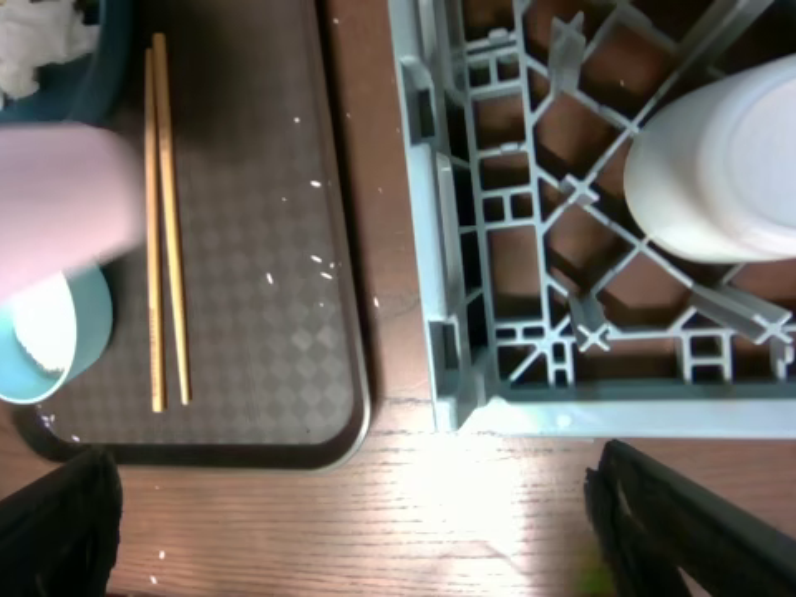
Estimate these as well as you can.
how much further forward from the jaw tips to the white tissue 0.297 meters.
By how much, and which way, is the light-blue bowl at (4, 367) off to the side of the gripper? Left by 0.251 meters.
Please give the horizontal and the vertical move that line up the jaws with the white tissue. Left by 0.208 meters and up by 0.081 meters.
Forward gap along the gripper's pointing direction between gripper tips and the light-blue bowl at (4, 367)? 0.258 meters.
